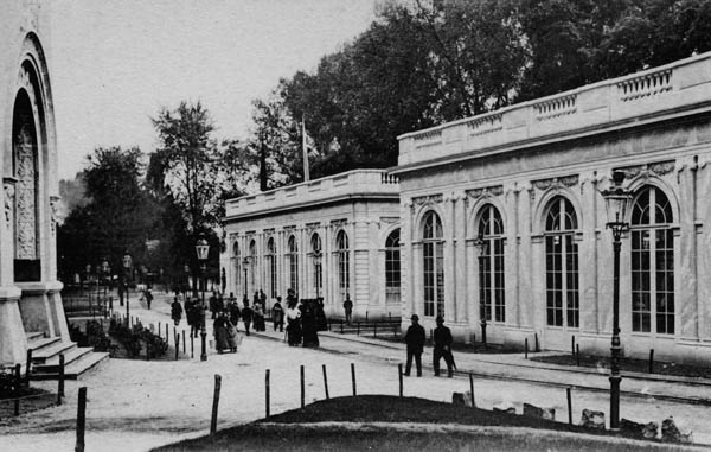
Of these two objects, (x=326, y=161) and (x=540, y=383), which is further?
(x=326, y=161)

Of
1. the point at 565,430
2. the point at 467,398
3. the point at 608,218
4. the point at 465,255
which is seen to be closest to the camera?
the point at 565,430

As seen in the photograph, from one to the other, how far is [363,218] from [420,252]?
432 inches

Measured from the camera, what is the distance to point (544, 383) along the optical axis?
1927cm

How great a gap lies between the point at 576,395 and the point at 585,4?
101 ft

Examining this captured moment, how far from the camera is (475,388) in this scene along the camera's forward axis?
18656 mm

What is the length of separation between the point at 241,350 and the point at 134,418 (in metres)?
14.4

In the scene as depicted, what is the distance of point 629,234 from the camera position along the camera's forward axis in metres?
22.7

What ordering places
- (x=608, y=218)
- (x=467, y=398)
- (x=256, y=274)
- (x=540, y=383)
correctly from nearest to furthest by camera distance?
(x=467, y=398) < (x=540, y=383) < (x=608, y=218) < (x=256, y=274)

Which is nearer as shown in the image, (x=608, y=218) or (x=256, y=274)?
(x=608, y=218)

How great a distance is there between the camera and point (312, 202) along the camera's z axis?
46750mm

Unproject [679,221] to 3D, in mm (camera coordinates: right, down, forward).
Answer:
(7798, -114, 21281)

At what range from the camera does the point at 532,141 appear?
25906mm

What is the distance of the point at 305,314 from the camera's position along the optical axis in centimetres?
3078

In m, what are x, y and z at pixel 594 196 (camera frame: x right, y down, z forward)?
(6.45, -0.80, 23.89)

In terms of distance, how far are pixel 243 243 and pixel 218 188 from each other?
1596 cm

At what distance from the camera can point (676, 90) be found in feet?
70.4

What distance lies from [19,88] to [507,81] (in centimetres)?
3119

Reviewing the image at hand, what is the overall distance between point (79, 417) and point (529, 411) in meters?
6.76

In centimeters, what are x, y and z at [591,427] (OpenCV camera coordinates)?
(330, 282, 1236)

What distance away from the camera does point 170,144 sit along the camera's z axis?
71.2m

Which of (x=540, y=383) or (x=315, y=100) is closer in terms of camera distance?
(x=540, y=383)

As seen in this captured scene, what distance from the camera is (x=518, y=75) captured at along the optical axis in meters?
48.8
